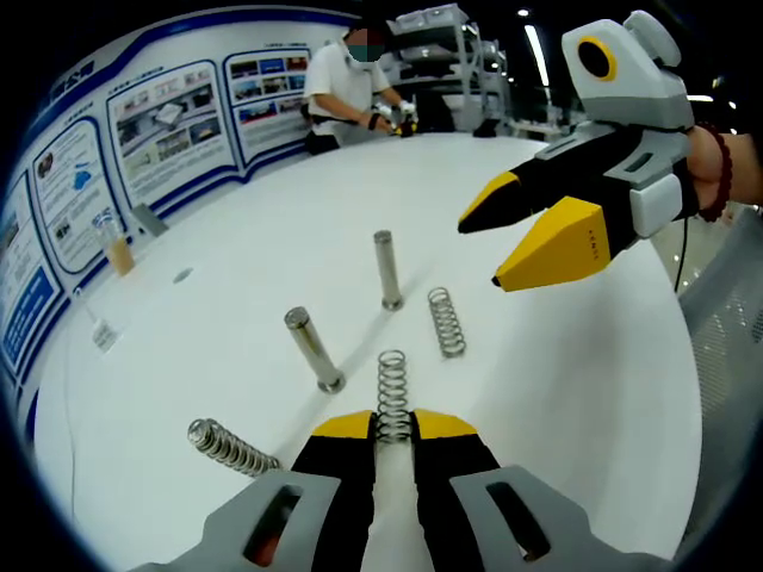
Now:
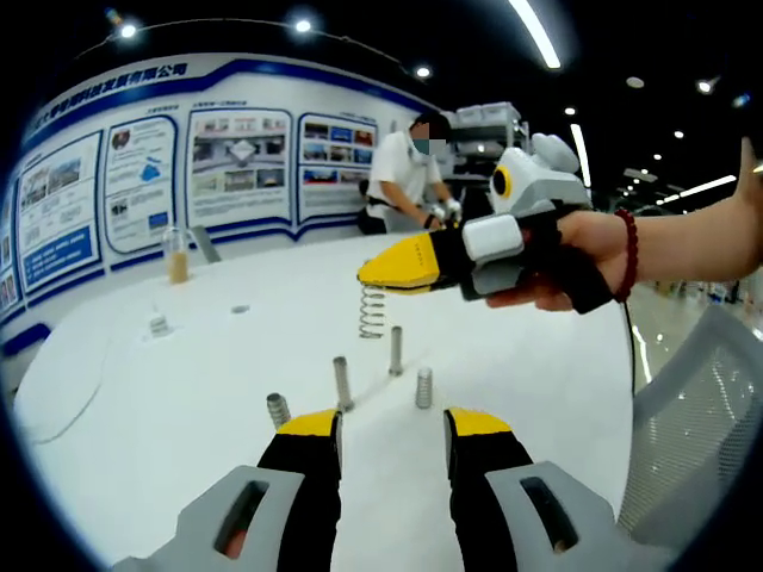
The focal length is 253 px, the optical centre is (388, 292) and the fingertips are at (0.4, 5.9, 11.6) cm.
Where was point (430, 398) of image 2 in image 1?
[459, 335]
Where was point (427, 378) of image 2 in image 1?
[444, 303]
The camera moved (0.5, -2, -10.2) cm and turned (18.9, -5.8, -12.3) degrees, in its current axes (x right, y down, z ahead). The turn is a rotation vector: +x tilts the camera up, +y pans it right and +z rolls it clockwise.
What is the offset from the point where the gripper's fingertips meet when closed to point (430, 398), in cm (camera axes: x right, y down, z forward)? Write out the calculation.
In image 1: (459, 335)
Lens distortion: too large to triangulate
Estimated depth: about 23.4 cm
Right of the camera: about 4.3 cm
Down from the camera: about 10.5 cm
Offset = (right, down, depth) - fingertips = (4.3, 10.5, 23.4) - (0.4, 5.9, 11.6) = (3.9, 4.6, 11.8) cm
Between the fingers? no
